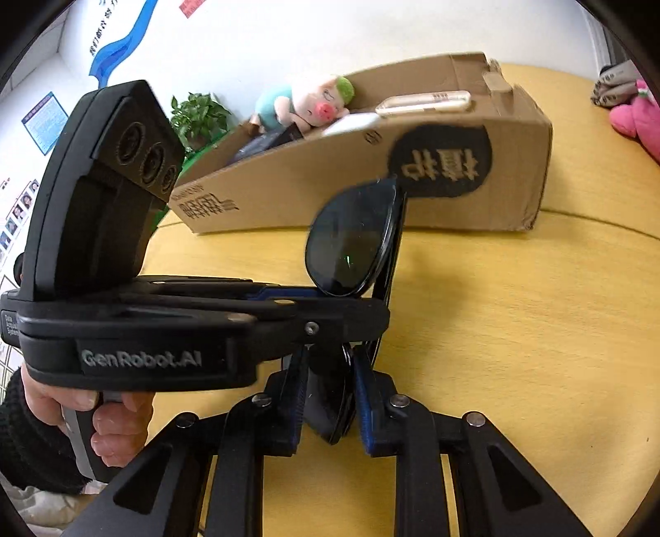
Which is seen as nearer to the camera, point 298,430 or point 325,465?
point 298,430

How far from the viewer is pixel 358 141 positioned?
5.32 inches

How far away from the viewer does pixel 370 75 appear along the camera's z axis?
1.094 ft

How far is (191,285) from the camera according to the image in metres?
0.113

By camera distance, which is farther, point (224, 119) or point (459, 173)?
point (224, 119)

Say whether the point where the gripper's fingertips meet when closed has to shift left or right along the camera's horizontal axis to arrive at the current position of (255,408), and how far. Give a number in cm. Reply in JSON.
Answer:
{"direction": "left", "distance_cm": 2.4}

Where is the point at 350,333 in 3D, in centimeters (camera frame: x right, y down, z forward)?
(1.0, 1.9, 10.1)

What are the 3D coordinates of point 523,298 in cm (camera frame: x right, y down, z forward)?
(11.8, 0.8, 11.8)

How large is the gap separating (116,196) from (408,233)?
18.4 centimetres

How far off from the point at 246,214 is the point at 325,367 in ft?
0.671

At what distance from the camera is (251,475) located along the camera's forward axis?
4.6 centimetres

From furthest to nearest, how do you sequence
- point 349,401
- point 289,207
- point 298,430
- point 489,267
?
point 289,207 → point 489,267 → point 349,401 → point 298,430

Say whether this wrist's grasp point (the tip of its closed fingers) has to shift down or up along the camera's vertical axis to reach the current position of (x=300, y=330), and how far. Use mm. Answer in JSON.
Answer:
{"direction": "up", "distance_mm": 21}

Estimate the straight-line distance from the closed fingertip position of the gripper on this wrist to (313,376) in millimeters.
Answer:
17

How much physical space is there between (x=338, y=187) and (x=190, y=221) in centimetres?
26.4

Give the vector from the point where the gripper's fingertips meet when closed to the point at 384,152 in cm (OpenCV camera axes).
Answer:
(3.4, -11.6, 0.6)

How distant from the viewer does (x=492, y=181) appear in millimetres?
116

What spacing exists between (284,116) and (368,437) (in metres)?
0.464

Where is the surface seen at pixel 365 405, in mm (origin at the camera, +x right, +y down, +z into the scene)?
(13, 39, 76)

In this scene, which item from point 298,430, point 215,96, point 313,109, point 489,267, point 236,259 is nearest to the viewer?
point 298,430

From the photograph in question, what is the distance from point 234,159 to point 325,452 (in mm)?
397

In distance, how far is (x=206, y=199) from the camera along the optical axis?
260 millimetres

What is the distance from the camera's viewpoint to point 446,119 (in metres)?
0.100

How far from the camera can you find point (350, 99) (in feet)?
1.197

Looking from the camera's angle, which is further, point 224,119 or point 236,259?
point 224,119

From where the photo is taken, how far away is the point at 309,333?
8.8 cm

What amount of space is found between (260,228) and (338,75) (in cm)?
32.1
